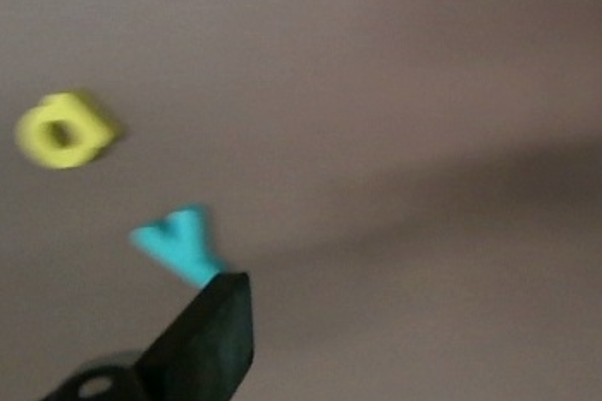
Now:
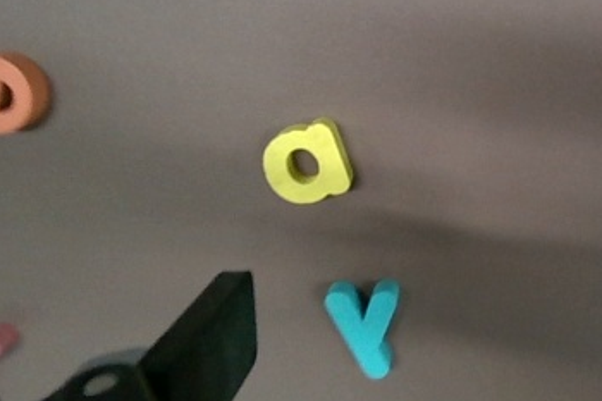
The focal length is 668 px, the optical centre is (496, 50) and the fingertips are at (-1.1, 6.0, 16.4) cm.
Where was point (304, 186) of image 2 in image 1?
[72, 150]
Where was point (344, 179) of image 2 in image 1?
[109, 134]
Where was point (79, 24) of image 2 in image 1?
out of view
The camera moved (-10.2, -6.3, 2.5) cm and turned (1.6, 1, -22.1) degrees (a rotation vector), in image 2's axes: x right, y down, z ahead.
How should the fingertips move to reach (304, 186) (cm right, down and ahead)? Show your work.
In image 1: (72, 150)
Lens distortion: small
Without the rotation = (72, 150) rotated by (-1.6, -1, 22.1) degrees = (45, -2)
Shift in x = 45 - 304 = -259 px
Pixels from centre = 45 - 496 = -451 px
Depth = (focal length * move right - pixels from centre * move ahead) / shift = (668 * (-10.2) - (-451) * 2.5) / (-259) = (-6813.6 - (-1127.5)) / (-259) = -5686.1 / (-259) = 22.0 cm
Right of the camera = (x - centre x) * depth / focal length = (304 - 496) * 22.0 / 668 = -6.3 cm
Down from the camera = (y - centre y) * depth / focal length = (186 - 50) * 22.0 / 668 = 4.5 cm
Offset = (right, down, depth) - fingertips = (-6.3, 4.5, 22.0) - (-1.1, 6.0, 16.4) = (-5.2, -1.5, 5.6) cm
Between the fingers? no
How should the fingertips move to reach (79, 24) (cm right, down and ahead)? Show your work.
In image 1: out of view, so can't triangulate
Depth ~ 20.9 cm
Right of the camera ~ -13.2 cm
Down from the camera ~ -0.8 cm
Offset = (right, down, depth) - fingertips = (-13.2, -0.8, 20.9) - (-1.1, 6.0, 16.4) = (-12.1, -6.8, 4.5) cm
Between the fingers? no
